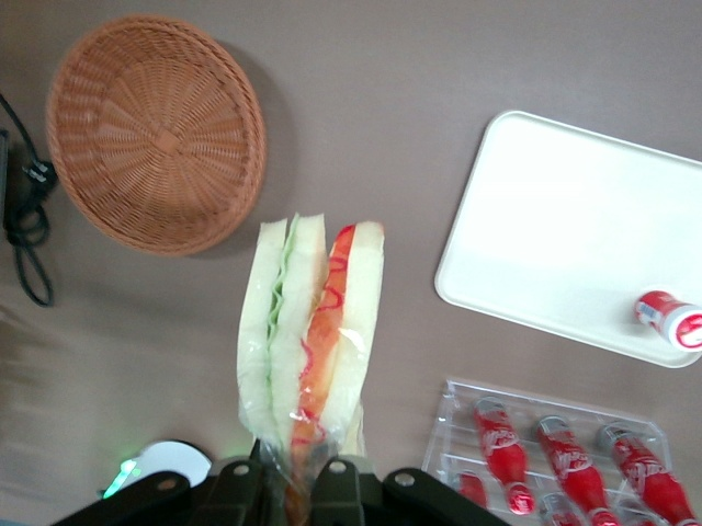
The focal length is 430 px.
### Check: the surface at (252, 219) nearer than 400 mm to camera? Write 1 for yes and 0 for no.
0

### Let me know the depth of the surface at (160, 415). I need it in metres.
approx. 0.706 m

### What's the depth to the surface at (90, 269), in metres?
approx. 0.652 m

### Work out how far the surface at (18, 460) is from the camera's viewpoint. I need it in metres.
approx. 0.762 m

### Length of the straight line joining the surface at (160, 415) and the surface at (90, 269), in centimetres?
approx. 26.5 cm

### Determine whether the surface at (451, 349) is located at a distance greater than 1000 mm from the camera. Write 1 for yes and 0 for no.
0

